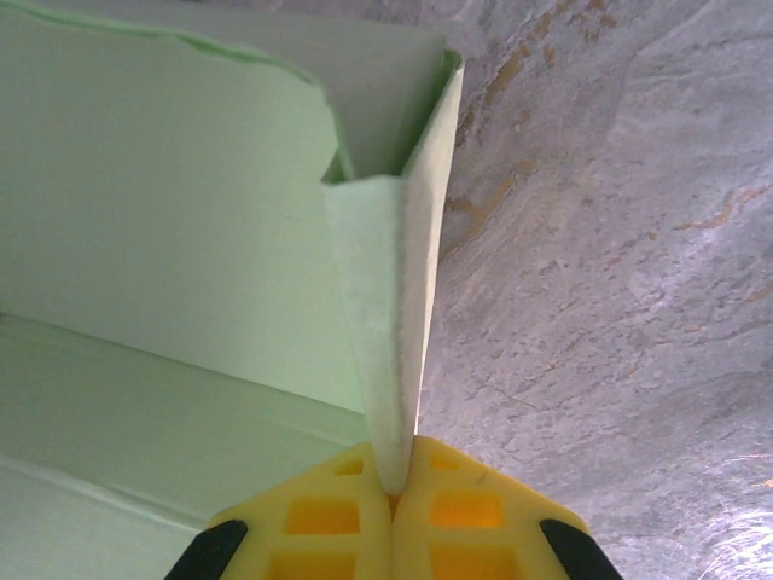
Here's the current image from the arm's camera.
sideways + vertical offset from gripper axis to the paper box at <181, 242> 59 millimeters to the left, 28 millimeters up
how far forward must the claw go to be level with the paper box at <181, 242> 56 millimeters
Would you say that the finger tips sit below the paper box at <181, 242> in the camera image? yes
